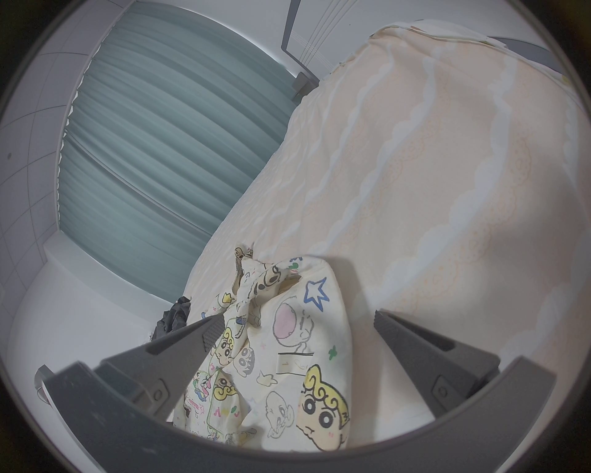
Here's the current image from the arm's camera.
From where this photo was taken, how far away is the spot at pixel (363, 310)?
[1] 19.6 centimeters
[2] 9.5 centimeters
2
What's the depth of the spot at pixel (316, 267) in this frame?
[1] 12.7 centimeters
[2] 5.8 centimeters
1
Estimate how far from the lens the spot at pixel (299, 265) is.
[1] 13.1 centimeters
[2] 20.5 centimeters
1
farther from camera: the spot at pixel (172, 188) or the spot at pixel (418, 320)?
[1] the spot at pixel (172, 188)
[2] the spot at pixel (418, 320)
1
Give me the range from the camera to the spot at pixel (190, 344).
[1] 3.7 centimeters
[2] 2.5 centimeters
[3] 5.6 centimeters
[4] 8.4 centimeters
3
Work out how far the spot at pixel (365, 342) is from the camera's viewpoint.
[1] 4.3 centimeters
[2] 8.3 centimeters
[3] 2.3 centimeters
2
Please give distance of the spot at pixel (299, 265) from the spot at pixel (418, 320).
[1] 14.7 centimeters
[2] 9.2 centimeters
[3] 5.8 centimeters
2
